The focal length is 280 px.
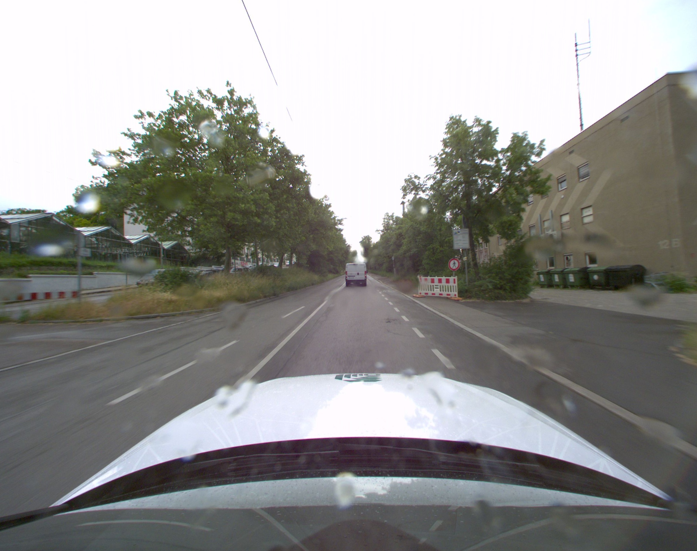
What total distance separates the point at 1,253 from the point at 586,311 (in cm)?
3630

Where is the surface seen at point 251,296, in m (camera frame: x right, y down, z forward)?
(-5.25, 1.11, 15.17)

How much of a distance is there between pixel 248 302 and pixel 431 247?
17.0 m

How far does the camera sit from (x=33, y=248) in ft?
80.4

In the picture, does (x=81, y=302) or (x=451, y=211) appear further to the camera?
(x=451, y=211)

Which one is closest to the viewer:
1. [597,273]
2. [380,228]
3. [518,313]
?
[518,313]

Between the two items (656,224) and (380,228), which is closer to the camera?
(656,224)

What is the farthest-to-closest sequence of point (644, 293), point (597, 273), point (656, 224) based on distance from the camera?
point (597, 273)
point (656, 224)
point (644, 293)

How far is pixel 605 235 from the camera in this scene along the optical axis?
17.5 meters

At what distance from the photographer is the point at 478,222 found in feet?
53.5

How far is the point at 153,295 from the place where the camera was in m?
11.6

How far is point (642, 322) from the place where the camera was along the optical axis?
6.71 m

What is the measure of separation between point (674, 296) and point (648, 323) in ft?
26.7

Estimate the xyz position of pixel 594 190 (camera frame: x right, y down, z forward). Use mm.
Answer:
(16380, -5630, 18098)

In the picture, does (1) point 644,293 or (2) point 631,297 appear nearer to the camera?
(2) point 631,297

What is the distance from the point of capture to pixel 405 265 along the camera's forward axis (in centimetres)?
3372

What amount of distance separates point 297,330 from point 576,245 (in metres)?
22.4

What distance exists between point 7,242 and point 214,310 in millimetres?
23741

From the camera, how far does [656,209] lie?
46.8 ft

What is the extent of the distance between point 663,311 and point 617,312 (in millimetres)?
1605

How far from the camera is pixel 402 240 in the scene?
28.4 meters

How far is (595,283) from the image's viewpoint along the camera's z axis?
17264mm

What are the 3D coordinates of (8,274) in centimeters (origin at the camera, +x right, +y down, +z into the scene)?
(-2465, -11, 2064)
